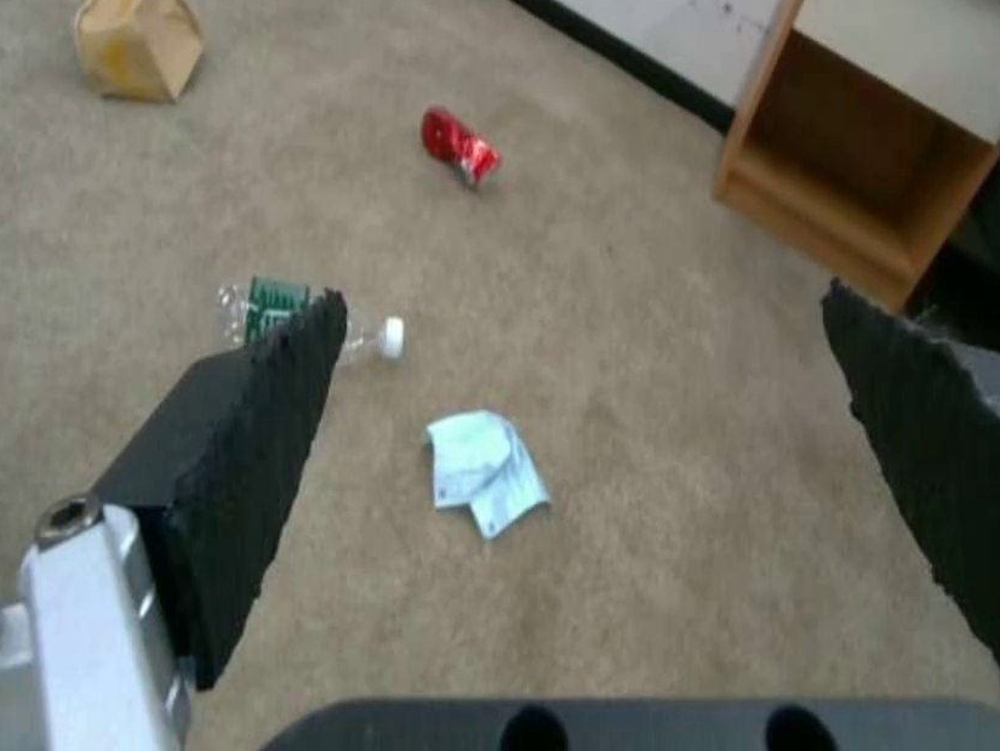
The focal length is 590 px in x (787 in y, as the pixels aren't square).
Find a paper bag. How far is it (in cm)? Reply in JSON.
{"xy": [137, 30], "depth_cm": 71.4}
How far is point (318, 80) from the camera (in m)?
0.936
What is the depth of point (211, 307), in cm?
59.4
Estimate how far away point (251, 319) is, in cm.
54.3
